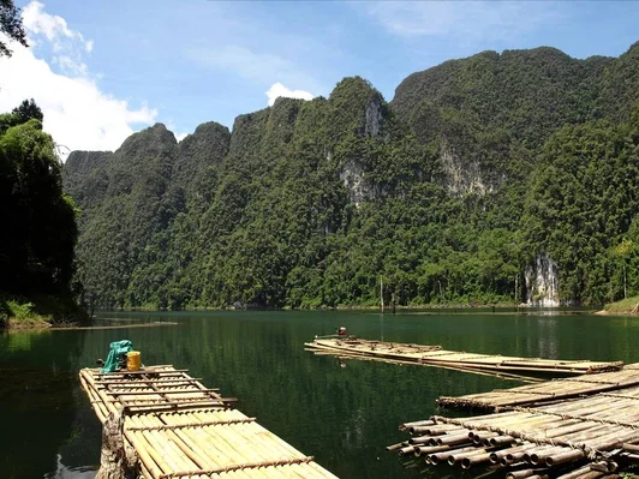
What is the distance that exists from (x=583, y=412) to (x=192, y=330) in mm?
42388

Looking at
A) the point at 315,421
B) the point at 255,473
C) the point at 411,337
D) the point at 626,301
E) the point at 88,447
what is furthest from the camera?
the point at 626,301

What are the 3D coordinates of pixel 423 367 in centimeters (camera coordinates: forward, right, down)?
(2377, 432, 535)

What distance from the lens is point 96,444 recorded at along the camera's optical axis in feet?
39.8

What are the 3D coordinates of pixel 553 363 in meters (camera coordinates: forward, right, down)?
(21.69, 8.89, 4.71)

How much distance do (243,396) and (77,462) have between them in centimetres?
737

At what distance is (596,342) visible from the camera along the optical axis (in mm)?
33235

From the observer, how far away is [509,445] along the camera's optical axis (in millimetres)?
10005

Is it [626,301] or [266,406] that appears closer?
[266,406]

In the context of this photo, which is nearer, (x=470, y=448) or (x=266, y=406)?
(x=470, y=448)

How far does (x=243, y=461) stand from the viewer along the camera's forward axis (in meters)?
8.20

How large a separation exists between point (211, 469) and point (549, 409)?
780 centimetres

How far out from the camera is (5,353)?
26371 millimetres

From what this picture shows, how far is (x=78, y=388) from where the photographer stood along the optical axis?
1838 cm

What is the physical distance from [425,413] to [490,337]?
79.1 feet

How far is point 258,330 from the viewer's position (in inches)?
1955

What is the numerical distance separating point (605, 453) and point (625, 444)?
33 cm

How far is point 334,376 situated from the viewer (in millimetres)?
22431

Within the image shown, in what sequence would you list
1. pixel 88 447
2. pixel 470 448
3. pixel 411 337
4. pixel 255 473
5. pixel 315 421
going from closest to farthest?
pixel 255 473 < pixel 470 448 < pixel 88 447 < pixel 315 421 < pixel 411 337

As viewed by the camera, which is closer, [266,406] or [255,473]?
[255,473]

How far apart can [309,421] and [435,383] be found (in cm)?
675

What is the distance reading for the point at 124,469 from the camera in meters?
8.64

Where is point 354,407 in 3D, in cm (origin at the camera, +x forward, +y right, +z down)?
(1635, 101, 480)
